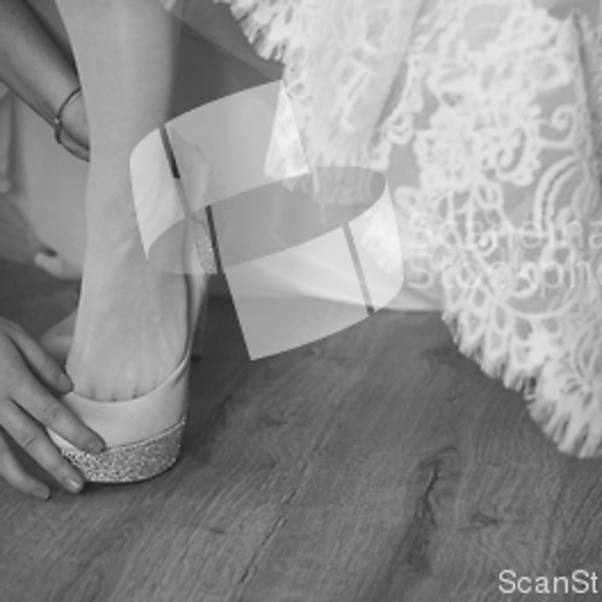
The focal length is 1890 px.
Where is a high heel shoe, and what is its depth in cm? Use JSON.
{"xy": [165, 404], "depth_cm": 117.9}
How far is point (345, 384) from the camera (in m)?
1.31
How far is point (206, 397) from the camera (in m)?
1.30
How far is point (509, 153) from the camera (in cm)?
104.2
